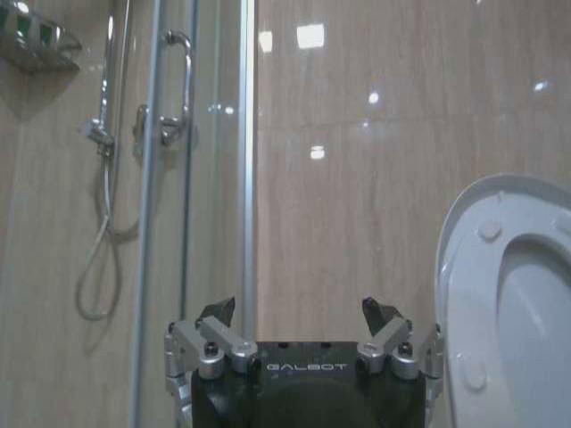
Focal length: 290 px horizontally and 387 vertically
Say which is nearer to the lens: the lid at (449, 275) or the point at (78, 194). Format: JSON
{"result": "lid at (449, 275)"}

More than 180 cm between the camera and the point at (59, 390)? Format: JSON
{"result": false}

